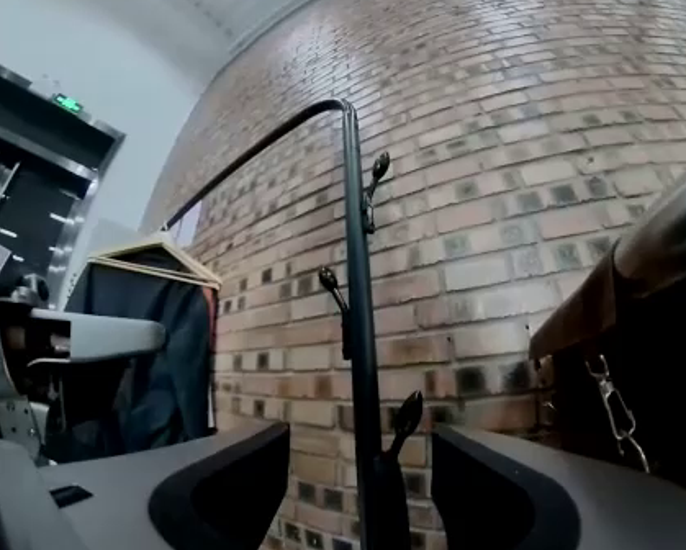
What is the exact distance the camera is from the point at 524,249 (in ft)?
1.244

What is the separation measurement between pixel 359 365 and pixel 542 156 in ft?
1.809

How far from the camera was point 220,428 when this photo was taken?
2.080 ft

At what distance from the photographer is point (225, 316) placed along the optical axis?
77.1 centimetres

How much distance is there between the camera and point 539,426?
0.274 m

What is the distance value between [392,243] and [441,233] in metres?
0.106

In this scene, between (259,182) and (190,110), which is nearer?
(259,182)

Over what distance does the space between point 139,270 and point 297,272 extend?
54.0 cm

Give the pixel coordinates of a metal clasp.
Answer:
(606, 400)

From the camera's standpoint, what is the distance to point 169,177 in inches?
77.05

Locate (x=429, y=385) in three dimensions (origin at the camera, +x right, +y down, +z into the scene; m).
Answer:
(0.150, 0.191, 0.390)

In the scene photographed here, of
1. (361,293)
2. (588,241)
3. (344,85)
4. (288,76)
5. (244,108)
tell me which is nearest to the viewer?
(361,293)

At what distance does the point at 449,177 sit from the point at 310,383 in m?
0.551

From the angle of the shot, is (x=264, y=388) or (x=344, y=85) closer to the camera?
(x=264, y=388)

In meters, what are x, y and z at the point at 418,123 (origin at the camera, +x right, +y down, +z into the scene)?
(0.195, -0.413, 0.608)

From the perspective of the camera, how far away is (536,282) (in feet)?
1.154

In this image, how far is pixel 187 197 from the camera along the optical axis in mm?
1401

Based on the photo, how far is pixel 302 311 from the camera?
23.51 inches
